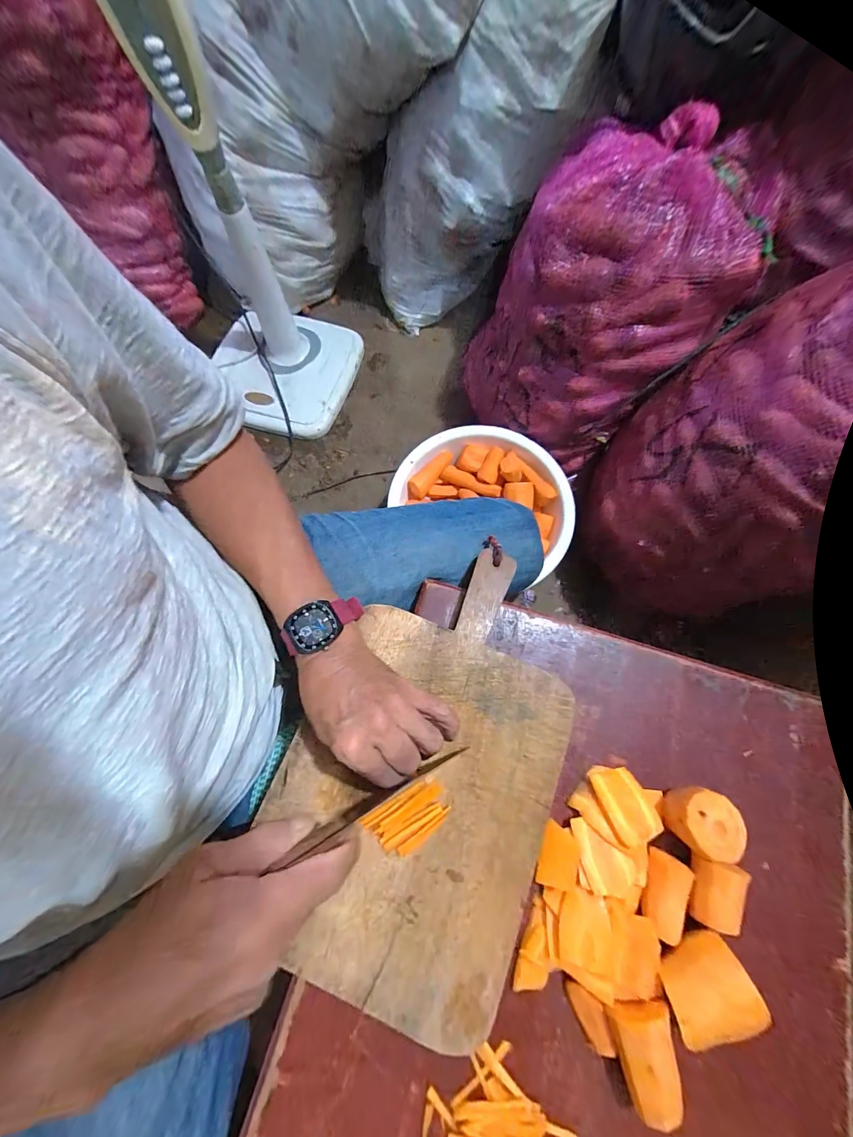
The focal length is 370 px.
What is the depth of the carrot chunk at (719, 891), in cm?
31.8
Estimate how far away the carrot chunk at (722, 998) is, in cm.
29.1
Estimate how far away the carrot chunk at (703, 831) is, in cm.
32.6
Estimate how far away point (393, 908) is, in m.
0.334
